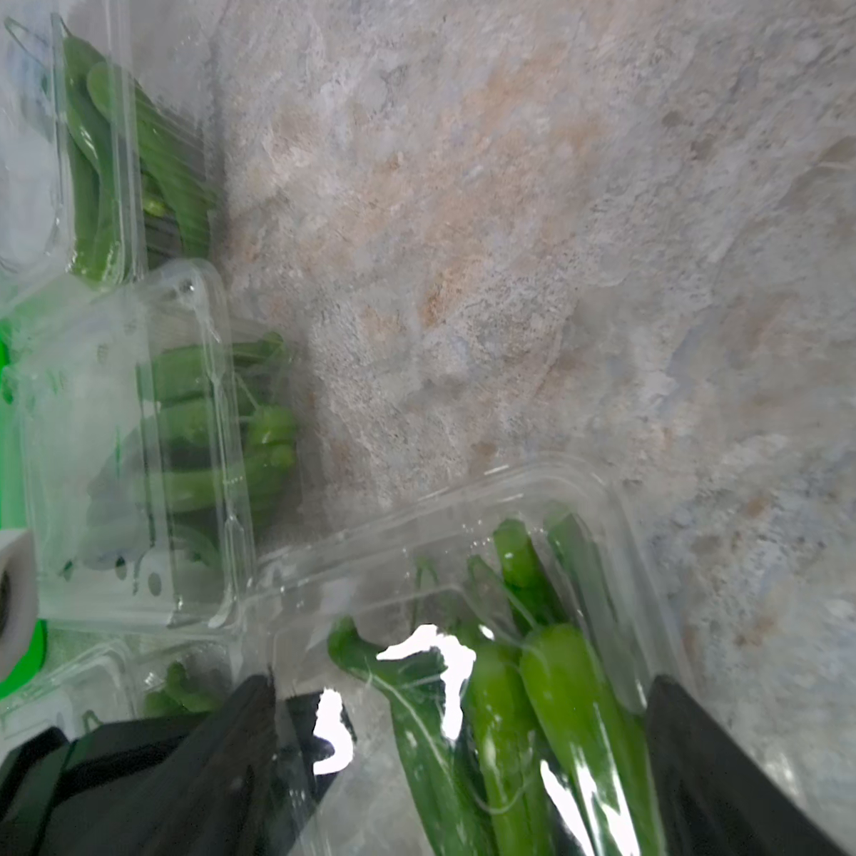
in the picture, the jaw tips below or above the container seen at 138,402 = Below
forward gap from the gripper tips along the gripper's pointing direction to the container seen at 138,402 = 9 cm
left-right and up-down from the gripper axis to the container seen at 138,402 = 12 cm left; 2 cm up
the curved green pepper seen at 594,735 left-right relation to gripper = Right
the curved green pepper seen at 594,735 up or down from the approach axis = Down
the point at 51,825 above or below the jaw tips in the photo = Below
